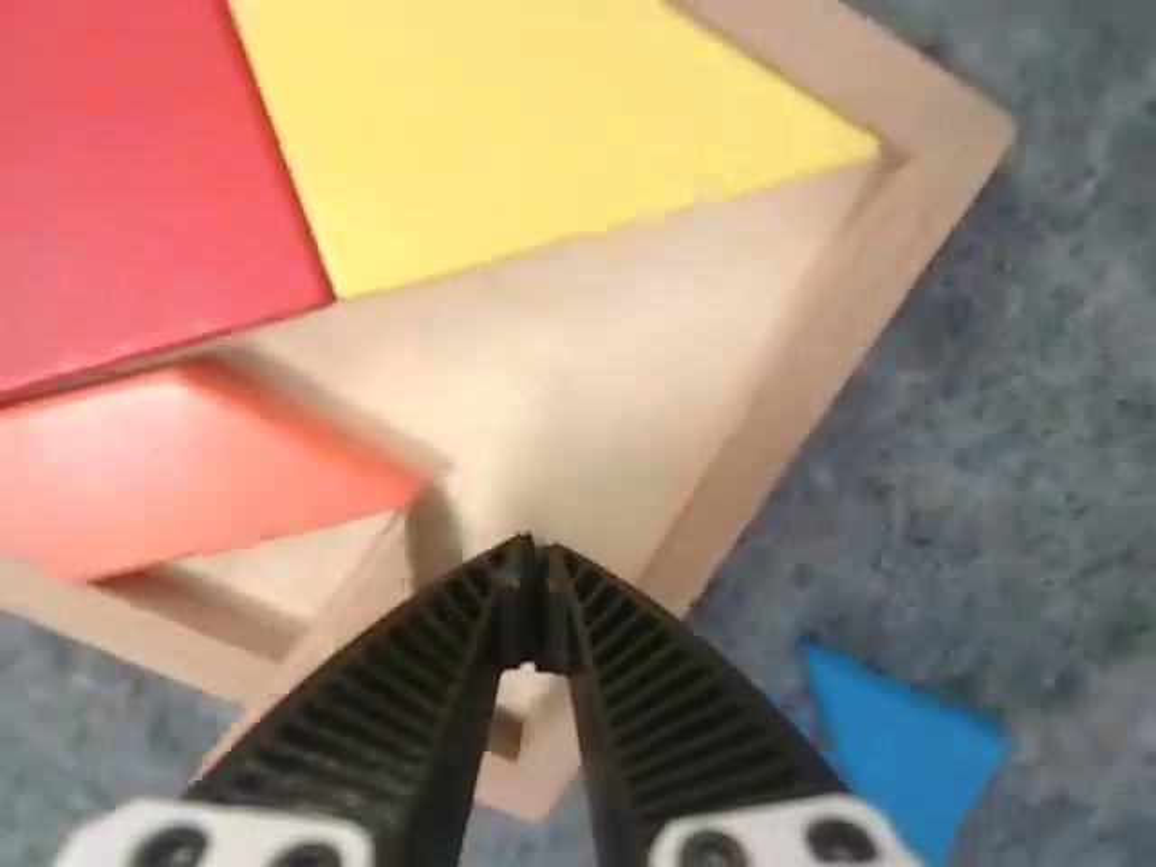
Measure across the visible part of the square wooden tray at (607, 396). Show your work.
Real size ≈ 13.0 cm
Opposite edges: (179, 678), (970, 92)
Apparent size = √((970 − 179)² + (678 − 92)²) = 984 px
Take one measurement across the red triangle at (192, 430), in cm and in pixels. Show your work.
Real size ≈ 2.5 cm
Opposite edges: (179, 366), (218, 549)
Apparent size = √((218 − 179)² + (549 − 366)²) = 187 px
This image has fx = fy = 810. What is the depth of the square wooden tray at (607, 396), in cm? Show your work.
Depth = focal length × real size / apparent size = 810 × 13.0 / 984 = 10.7 cm
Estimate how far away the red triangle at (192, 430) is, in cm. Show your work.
Depth = focal length × real size / apparent size = 810 × 2.5 / 187 = 10.8 cm
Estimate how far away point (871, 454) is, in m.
0.12
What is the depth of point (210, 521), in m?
0.11
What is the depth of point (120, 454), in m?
0.10
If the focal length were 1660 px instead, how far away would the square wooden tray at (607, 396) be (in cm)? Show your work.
Depth = focal length × real size / apparent size = 1660 × 13.0 / 984 = 21.9 cm
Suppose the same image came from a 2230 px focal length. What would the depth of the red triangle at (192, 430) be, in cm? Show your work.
Depth = focal length × real size / apparent size = 2230 × 2.5 / 187 = 29.8 cm
